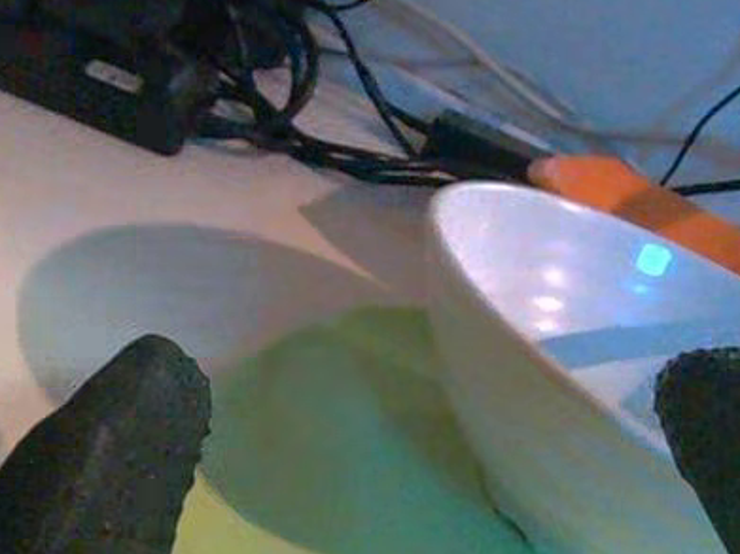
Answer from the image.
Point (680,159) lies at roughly 508 mm from the camera.
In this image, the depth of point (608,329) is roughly 249 mm.
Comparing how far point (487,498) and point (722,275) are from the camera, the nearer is point (487,498).
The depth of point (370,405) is 226 mm.
